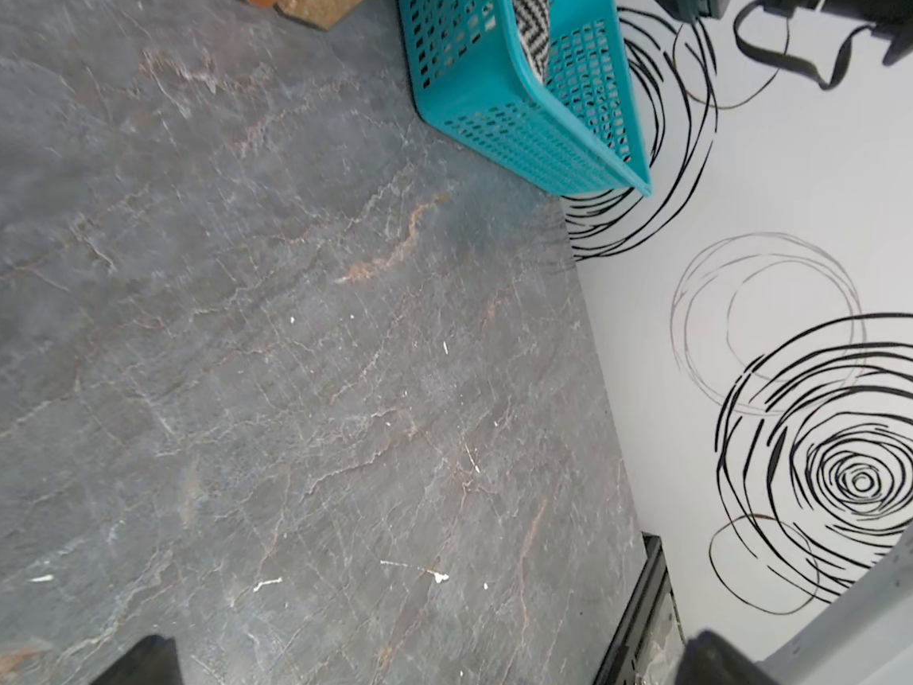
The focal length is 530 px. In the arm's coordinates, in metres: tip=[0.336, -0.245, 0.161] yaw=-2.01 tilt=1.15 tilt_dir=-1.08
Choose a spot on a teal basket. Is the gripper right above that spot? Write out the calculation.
Teal basket: at (555, 127)
Going straight down, the gripper lands at: (66, 611)
Error right in the image ≈ 0.252 m
Error up in the image ≈ 0.318 m
Image right, in the arm's axes = (cos(yaw), sin(yaw)) = (cos(-2.01), sin(-2.01)) = (-0.425, -0.905)
Image up, in the arm's axes = (-sin(yaw), cos(yaw)) = (0.905, -0.425)
Move = error right × image right + error up × image up = 0.252 × (-0.425, -0.905) + 0.318 × (0.905, -0.425) = (0.181, -0.363) m
Target = tip + move = (0.336, -0.245) + (0.181, -0.363) = (0.517, -0.608) m
Length of the move = √(0.181² + (-0.363)²) = 0.406 m
Lined up (within 0.02 m)? 0.406 ≥ 0.02, so no
